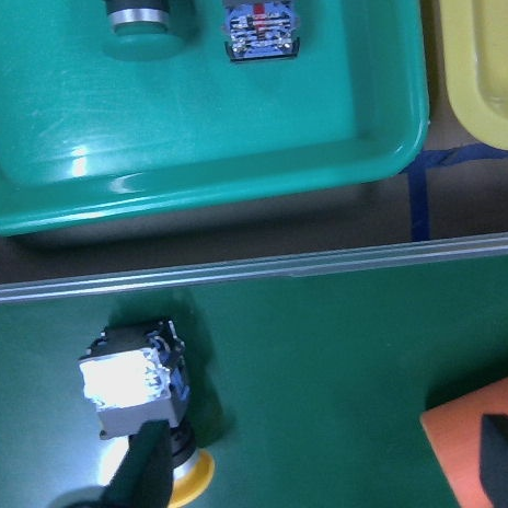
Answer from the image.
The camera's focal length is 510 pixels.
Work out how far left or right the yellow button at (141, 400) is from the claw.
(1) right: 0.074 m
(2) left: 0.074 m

2

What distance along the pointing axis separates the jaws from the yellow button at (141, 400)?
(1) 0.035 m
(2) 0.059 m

2

